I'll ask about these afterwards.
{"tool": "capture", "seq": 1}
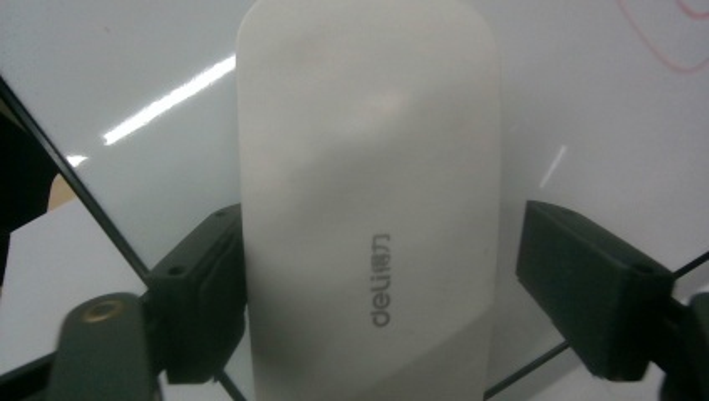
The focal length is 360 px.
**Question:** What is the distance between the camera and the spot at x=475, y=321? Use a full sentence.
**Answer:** The distance between the lens and the spot at x=475, y=321 is 0.087 m.

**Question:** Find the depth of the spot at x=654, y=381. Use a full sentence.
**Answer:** From the lens, the spot at x=654, y=381 is about 0.130 m away.

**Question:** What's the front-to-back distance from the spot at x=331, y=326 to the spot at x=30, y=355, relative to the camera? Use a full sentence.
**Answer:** From the camera, the spot at x=30, y=355 is more distant than the spot at x=331, y=326 by 0.145 m.

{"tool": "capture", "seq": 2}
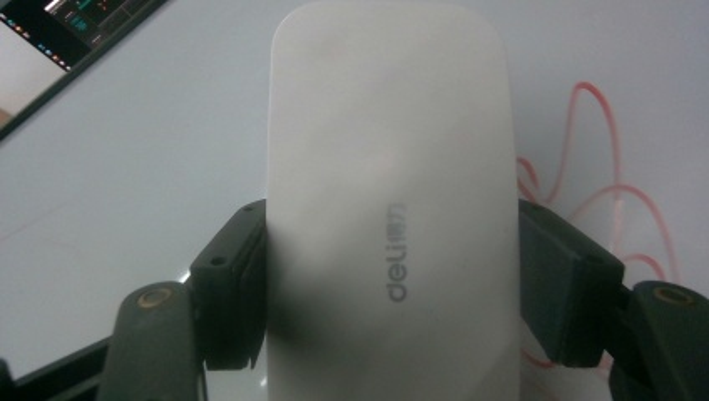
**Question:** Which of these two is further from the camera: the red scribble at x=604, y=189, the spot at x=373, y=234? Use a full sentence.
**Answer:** Between the red scribble at x=604, y=189 and the spot at x=373, y=234, the more distant from the lens is the red scribble at x=604, y=189.

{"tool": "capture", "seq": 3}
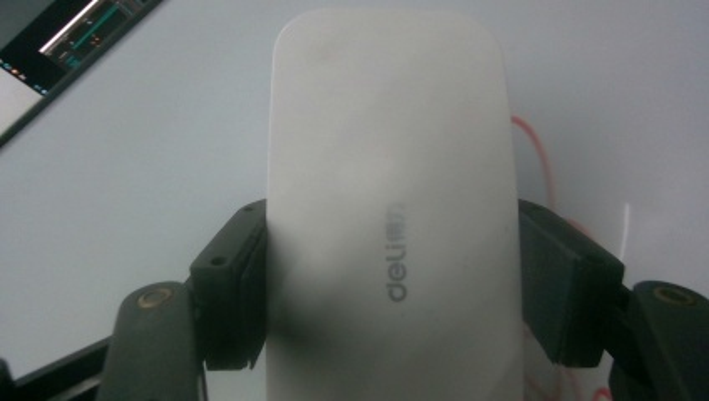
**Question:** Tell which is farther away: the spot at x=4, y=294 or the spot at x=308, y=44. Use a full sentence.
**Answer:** Checking the spot at x=4, y=294 against the spot at x=308, y=44, the farther from the camera turns out to be the spot at x=4, y=294.

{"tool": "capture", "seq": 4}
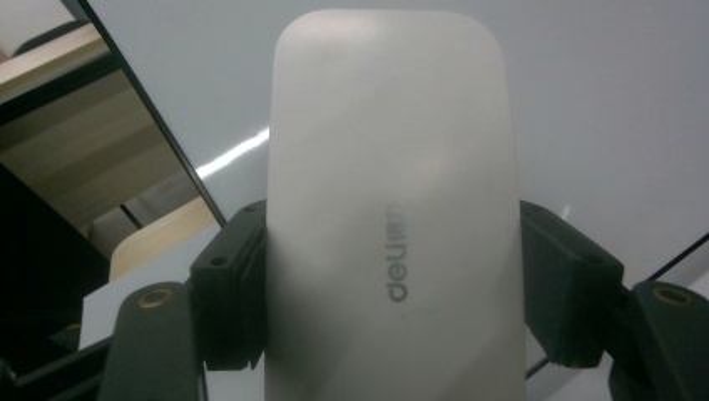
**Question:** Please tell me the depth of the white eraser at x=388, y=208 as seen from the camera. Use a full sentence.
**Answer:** Measured from the camera, the white eraser at x=388, y=208 is 0.086 m away.

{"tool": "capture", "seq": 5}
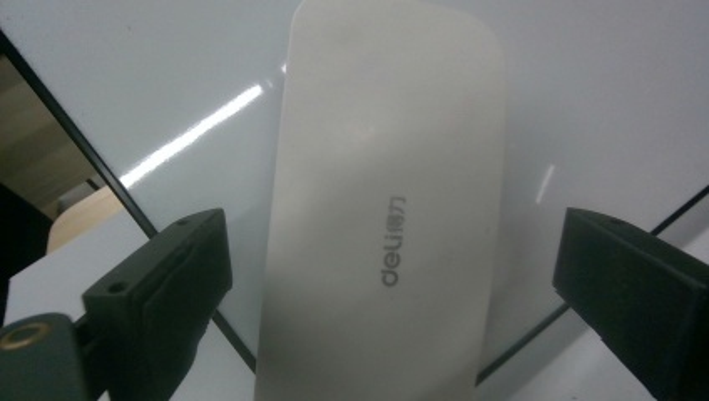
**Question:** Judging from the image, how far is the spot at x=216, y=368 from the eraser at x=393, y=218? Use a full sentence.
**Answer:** The estimated distance from the eraser at x=393, y=218 to the spot at x=216, y=368 is 0.160 m.

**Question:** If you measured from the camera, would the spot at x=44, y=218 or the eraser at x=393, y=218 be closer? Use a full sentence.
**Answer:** Of the spot at x=44, y=218 and the eraser at x=393, y=218, the one in front from the camera's view is the eraser at x=393, y=218.

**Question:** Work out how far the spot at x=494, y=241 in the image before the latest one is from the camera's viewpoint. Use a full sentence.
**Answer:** From where the picture was taken, the spot at x=494, y=241 in the image before the latest one is about 0.088 m away.

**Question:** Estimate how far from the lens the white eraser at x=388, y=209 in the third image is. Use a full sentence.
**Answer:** The depth of the white eraser at x=388, y=209 in the third image is 0.086 m.

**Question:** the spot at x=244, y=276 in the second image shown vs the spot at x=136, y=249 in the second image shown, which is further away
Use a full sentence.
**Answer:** Between the spot at x=244, y=276 in the second image shown and the spot at x=136, y=249 in the second image shown, the object deeper in the scene is the spot at x=136, y=249 in the second image shown.

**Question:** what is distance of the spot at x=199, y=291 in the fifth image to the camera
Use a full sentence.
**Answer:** The camera is separated from the spot at x=199, y=291 in the fifth image by 0.076 m.

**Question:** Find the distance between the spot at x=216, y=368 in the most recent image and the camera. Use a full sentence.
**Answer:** As far as I can tell, the spot at x=216, y=368 in the most recent image is 0.196 m from the camera.

